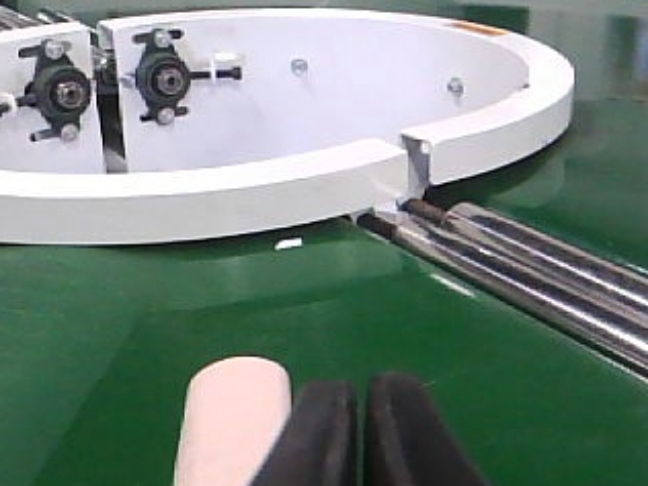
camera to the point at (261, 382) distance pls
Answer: 37.2cm.
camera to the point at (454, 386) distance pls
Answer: 47.5cm.
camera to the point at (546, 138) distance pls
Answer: 77.2cm.
